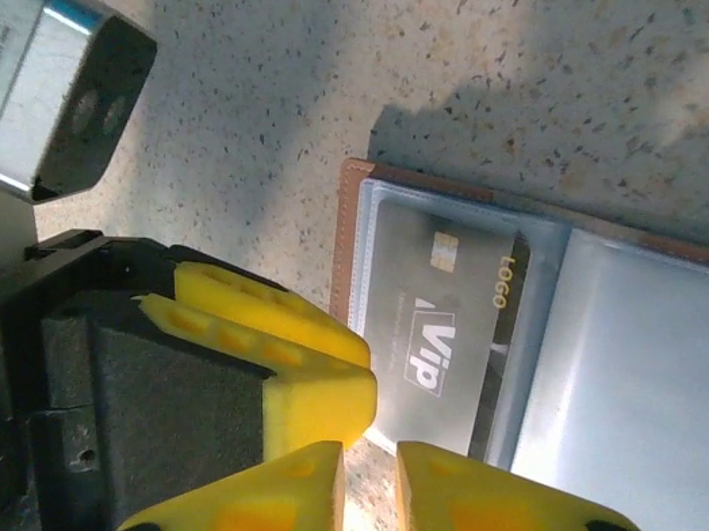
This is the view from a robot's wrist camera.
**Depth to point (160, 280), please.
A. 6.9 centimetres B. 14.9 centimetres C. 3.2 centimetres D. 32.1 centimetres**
B.

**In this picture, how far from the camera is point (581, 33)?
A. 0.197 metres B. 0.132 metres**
B.

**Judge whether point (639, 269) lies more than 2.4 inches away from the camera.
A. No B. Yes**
B.

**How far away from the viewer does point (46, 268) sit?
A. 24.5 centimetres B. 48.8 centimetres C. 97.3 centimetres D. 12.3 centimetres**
D.

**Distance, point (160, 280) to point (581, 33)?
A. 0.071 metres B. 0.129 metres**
B.

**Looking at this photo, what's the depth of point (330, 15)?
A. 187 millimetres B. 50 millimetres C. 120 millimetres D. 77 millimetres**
A.

